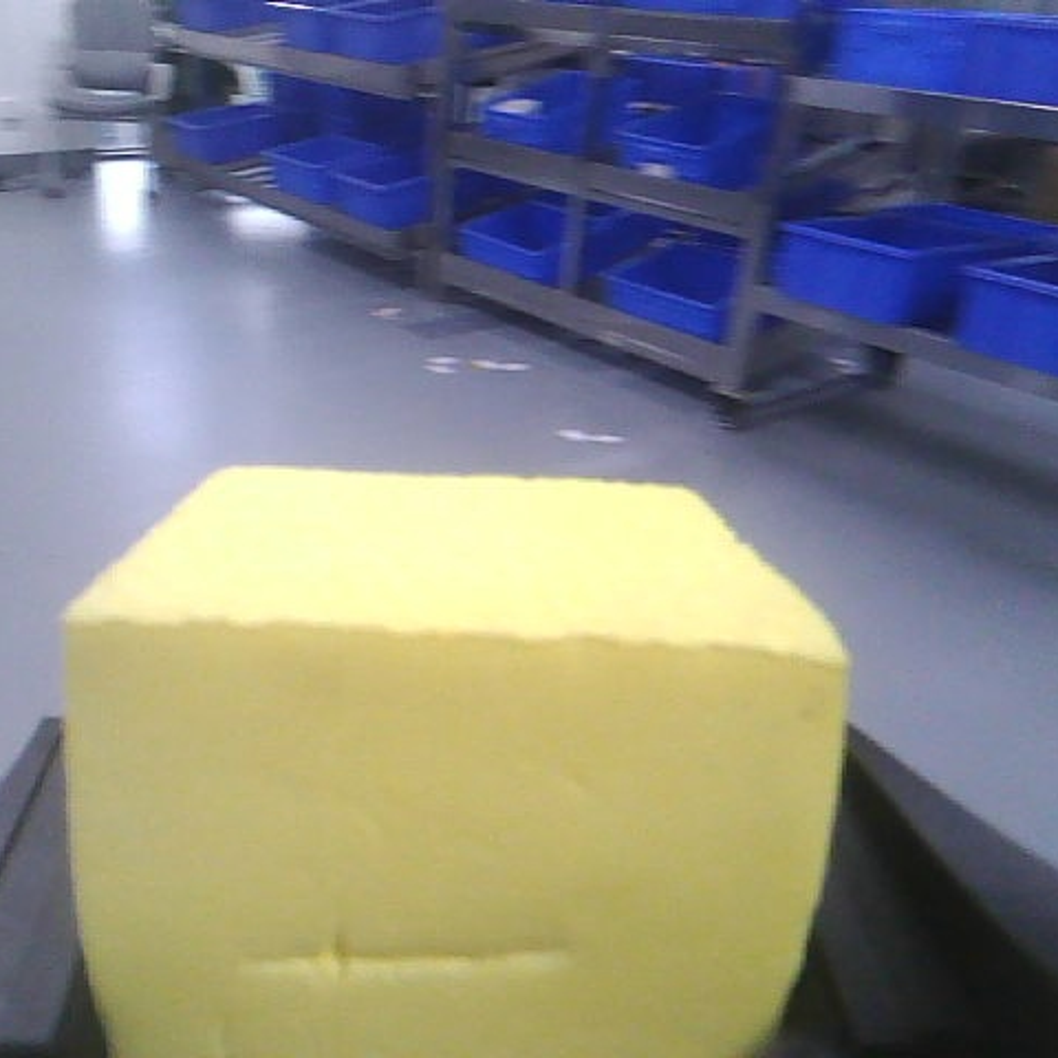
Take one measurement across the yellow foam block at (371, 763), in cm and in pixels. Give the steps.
Physical size: about 5.5 cm
Endpoints: (67, 763), (838, 763)
Size in the image = 838 - 67 = 771 px
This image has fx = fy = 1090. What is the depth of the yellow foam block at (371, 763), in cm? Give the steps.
Depth = focal length * physical size / size in the image = 1090 * 5.5 / 771 = 7.8 cm
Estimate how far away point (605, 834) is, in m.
0.079
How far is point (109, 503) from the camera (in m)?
2.372
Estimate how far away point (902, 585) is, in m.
2.037
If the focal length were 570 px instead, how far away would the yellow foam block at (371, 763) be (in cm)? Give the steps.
Depth = focal length * physical size / size in the image = 570 * 5.5 / 771 = 4.1 cm
